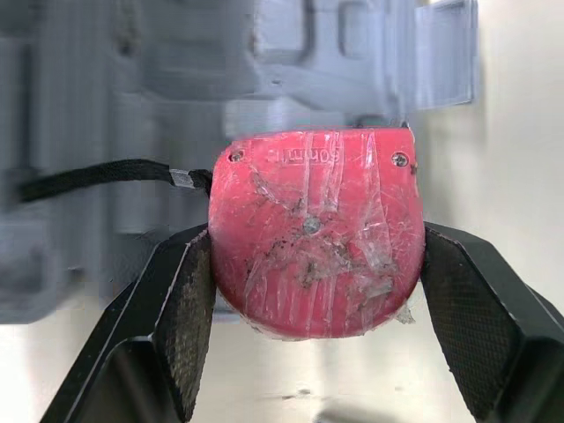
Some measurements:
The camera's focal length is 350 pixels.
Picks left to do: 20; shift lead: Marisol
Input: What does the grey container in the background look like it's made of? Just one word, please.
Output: Plastic
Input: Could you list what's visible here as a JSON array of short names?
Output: ["red tape measure", "black gripper fingers", "grey container", "black strap", "pale surface"]
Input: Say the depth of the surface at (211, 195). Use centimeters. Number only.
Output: 9.5
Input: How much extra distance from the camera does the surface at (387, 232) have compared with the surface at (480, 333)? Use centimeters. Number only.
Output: 2.1
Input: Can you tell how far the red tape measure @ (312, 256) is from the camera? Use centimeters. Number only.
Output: 8.5
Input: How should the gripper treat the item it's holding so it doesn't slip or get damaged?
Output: Keep a firm, even grip on both of its sides and avoid scraping its worn, taped face.
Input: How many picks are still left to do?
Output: 20 picks
